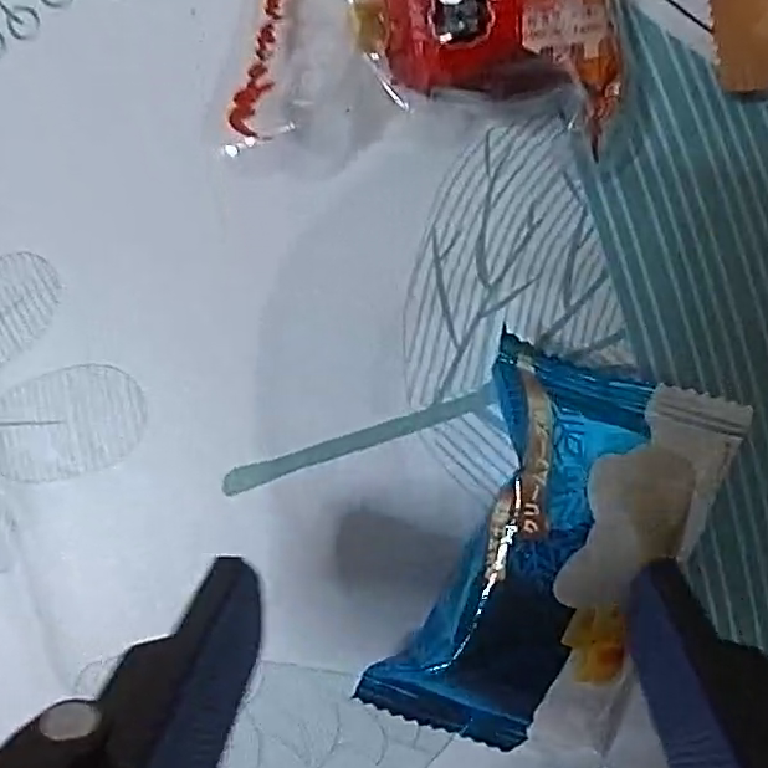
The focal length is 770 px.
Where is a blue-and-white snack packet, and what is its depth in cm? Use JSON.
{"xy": [539, 547], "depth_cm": 12.9}
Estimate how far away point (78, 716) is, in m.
0.074
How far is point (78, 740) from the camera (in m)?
0.071
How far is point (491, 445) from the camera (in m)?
0.148
